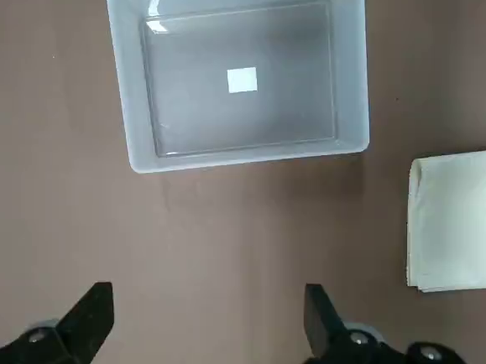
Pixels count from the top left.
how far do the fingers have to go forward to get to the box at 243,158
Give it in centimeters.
That'd be 30.2 cm.
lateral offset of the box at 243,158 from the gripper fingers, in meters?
From here, 0.025 m to the right.
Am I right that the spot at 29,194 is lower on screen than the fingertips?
No.
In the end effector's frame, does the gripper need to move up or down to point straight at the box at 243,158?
Go up.
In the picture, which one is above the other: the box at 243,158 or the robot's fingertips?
In the picture, the box at 243,158 is above the robot's fingertips.
